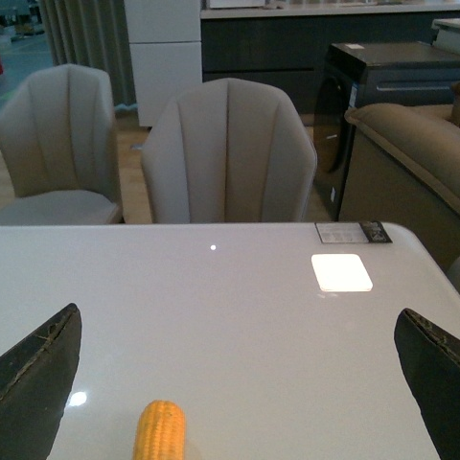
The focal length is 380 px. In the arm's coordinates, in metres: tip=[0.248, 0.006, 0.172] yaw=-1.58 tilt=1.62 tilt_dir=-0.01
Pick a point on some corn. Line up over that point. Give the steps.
Corn: pixel (160, 433)
Spot straight below the gripper: below the picture
Error right in the picture ~ -0.060 m
Error up in the picture ~ 0.157 m
Picture right, in the arm's axes = (cos(yaw), sin(yaw)) = (cos(-1.58), sin(-1.58)) = (-0.009, -1.000)
Picture up, in the arm's axes = (-sin(yaw), cos(yaw)) = (1.000, -0.009)
Move = error right * picture right + error up * picture up = -0.060 * (-0.009, -1.000) + 0.157 * (1.000, -0.009) = (0.158, 0.059) m
Target = tip + move = (0.248, 0.006) + (0.158, 0.059) = (0.406, 0.065) m
Length of the move = sqrt(0.158**2 + 0.059**2) = 0.169 m
Lined up to begin with (within 0.02 m)? 0.169 >= 0.02, so no
